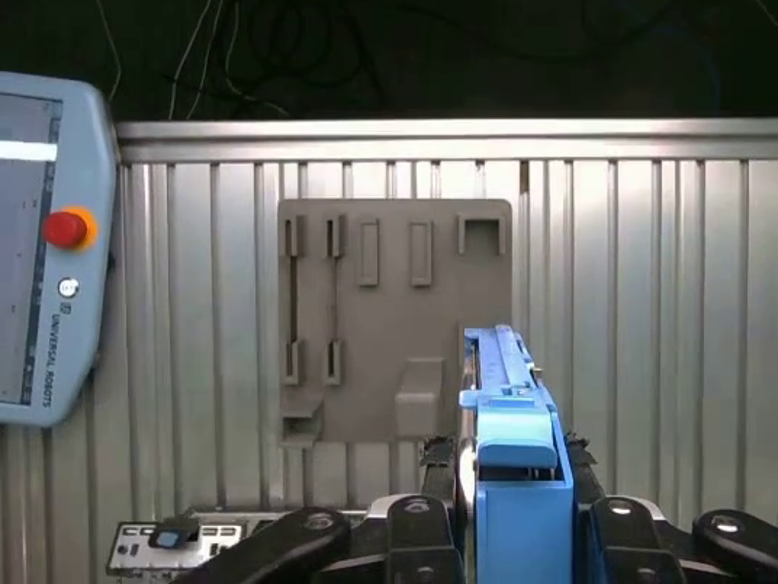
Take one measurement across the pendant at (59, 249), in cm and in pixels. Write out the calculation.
Physical span: about 28.7 cm
Opposite edges: (59, 80), (59, 422)
Apparent span = 422 - 80 = 342 px
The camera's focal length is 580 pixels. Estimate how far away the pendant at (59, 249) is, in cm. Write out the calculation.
Distance from the camera = focal length * physical span / apparent span = 580 * 28.7 / 342 = 48.7 cm
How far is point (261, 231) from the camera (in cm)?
51.4
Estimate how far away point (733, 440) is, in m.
0.522
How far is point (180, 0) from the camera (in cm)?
133.2
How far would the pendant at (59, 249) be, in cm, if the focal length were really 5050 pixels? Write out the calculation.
Distance from the camera = focal length * physical span / apparent span = 5050 * 28.7 / 342 = 423.8 cm
